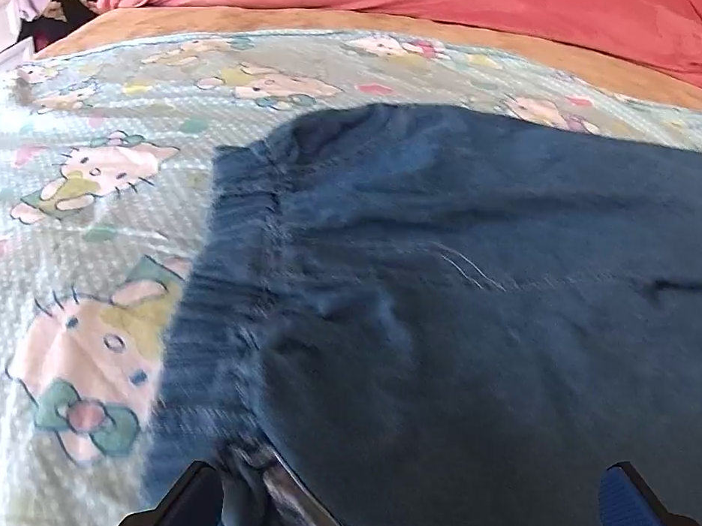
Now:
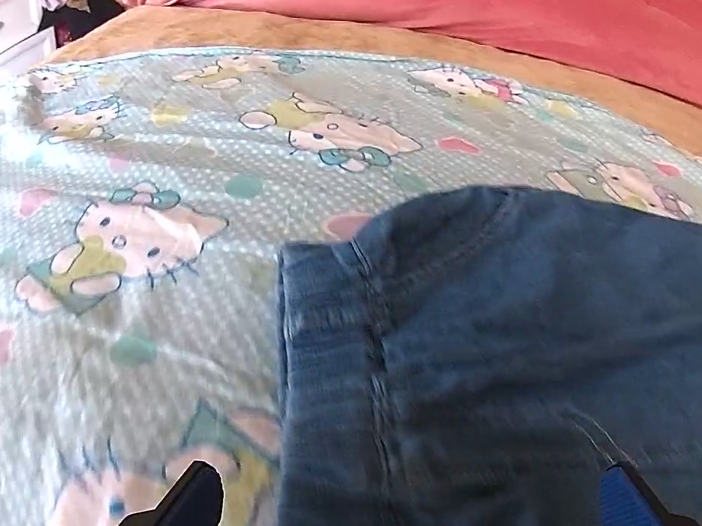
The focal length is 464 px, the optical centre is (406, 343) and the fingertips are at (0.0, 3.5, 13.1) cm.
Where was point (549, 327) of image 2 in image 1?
[427, 192]
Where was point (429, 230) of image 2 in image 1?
[330, 134]
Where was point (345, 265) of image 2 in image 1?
[258, 154]
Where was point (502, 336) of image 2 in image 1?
[382, 195]
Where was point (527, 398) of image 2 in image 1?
[398, 235]
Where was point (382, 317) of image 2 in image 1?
[284, 188]
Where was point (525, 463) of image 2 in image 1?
[389, 273]
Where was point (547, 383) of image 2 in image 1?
[418, 224]
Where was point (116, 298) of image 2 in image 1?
[90, 208]
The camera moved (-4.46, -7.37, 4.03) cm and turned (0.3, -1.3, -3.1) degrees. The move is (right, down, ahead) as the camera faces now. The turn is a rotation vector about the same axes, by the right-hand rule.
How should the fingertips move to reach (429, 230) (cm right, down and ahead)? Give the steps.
Same point in image 1: (330, 134)
Lens distortion: too large to triangulate
Estimated depth: about 21.9 cm
Right of the camera = (x - centre x) * depth / focal length = (429 - 406) * 21.9 / 464 = 1.1 cm
Down from the camera = (y - centre y) * depth / focal length = (230 - 343) * 21.9 / 464 = -5.3 cm
Offset = (right, down, depth) - fingertips = (1.1, -5.3, 21.9) - (0.0, 3.5, 13.1) = (1.1, -8.8, 8.8) cm
Between the fingers? no
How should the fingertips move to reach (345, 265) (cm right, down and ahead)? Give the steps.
Same point in image 1: (258, 154)
Lens distortion: too large to triangulate
Estimated depth: about 19.3 cm
Right of the camera = (x - centre x) * depth / focal length = (345 - 406) * 19.3 / 464 = -2.5 cm
Down from the camera = (y - centre y) * depth / focal length = (265 - 343) * 19.3 / 464 = -3.2 cm
Offset = (right, down, depth) - fingertips = (-2.5, -3.2, 19.3) - (0.0, 3.5, 13.1) = (-2.5, -6.7, 6.2) cm
Between the fingers? no
